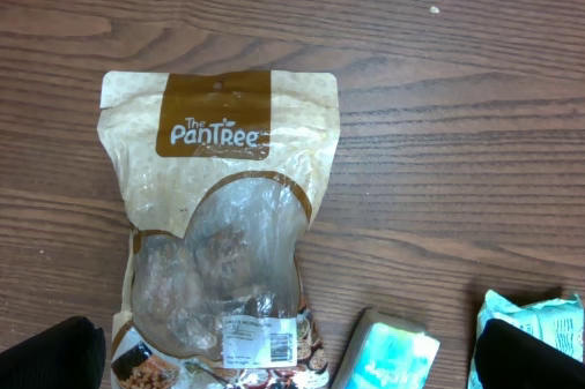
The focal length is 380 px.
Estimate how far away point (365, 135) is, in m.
0.261
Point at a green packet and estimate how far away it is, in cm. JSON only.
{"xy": [391, 351], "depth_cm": 25.3}
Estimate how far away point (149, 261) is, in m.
0.234
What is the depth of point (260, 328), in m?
0.242
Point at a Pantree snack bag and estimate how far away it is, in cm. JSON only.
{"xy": [220, 141], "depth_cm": 23.0}
